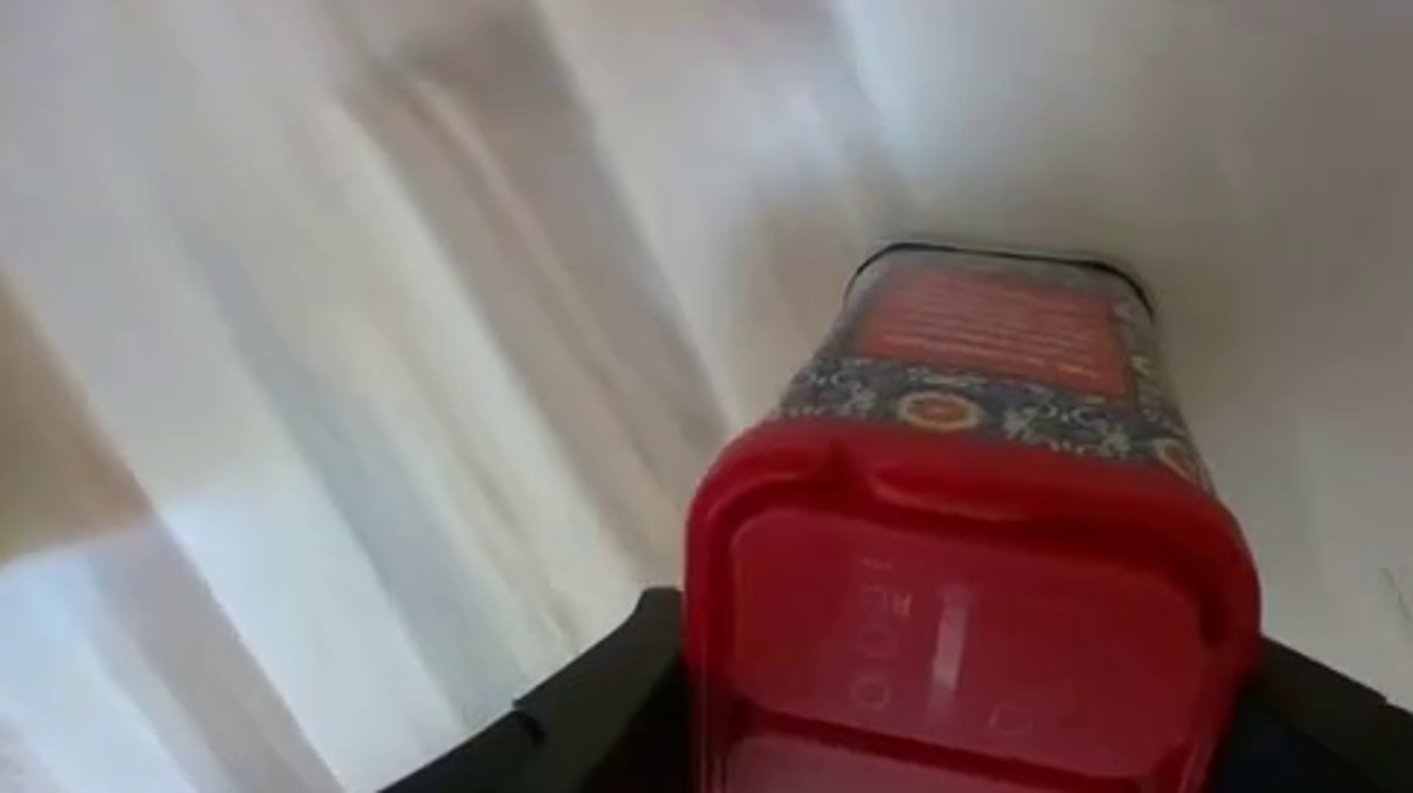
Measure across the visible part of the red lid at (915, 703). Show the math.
True span: about 4.6 cm
Edge pixels: (697, 703), (1227, 703)
Apparent span = 1227 - 697 = 530 px
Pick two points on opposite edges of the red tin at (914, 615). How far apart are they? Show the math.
True span: about 4.9 cm
Edge pixels: (686, 615), (1259, 615)
Apparent span = 1259 - 686 = 573 px
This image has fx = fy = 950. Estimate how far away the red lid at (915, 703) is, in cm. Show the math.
Distance from the camera = focal length * true span / apparent span = 950 * 4.6 / 530 = 8.2 cm
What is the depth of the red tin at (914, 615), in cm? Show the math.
Distance from the camera = focal length * true span / apparent span = 950 * 4.9 / 573 = 8.1 cm
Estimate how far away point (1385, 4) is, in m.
0.139
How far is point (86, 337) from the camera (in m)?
0.200
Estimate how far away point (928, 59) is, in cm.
15.2
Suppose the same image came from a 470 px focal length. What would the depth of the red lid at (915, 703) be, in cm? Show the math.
Distance from the camera = focal length * true span / apparent span = 470 * 4.6 / 530 = 4.1 cm
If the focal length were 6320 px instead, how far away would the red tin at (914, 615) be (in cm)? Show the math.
Distance from the camera = focal length * true span / apparent span = 6320 * 4.9 / 573 = 54.0 cm
